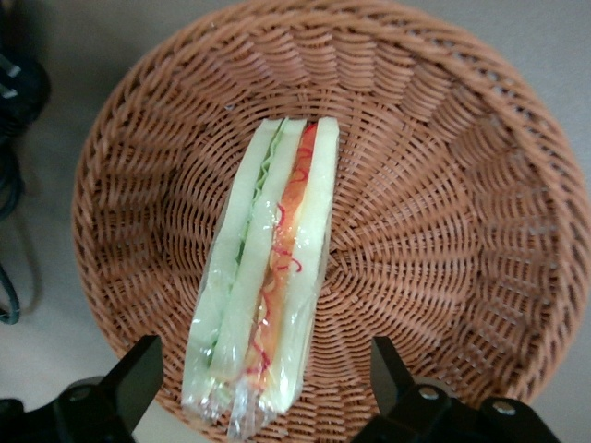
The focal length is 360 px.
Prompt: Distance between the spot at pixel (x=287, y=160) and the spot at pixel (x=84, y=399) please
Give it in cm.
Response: 12.9

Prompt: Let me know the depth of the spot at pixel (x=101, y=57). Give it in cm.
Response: 24.1

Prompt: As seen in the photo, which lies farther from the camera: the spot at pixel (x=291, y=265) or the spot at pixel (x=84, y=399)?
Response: spot at pixel (x=291, y=265)

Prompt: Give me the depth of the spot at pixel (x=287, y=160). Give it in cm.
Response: 18.3

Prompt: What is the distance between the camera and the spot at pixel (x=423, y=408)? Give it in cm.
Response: 9.9

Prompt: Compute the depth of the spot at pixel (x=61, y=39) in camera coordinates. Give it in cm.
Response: 24.2

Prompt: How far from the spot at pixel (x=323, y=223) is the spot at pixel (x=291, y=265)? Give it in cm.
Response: 2.6

